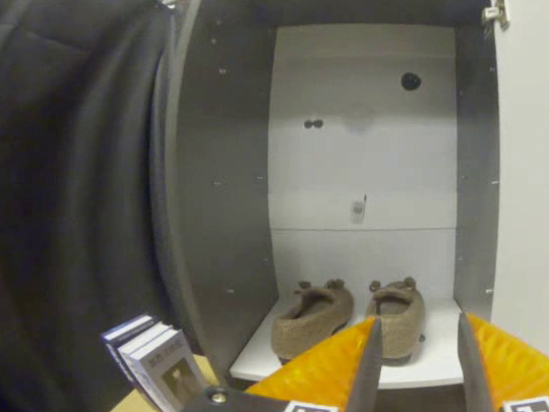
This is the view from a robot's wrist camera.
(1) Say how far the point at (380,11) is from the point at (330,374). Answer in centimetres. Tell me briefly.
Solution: 60.7 centimeters
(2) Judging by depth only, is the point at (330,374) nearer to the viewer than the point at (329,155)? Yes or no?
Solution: Yes
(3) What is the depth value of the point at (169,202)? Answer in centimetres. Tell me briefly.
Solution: About 37.7 centimeters from the camera.
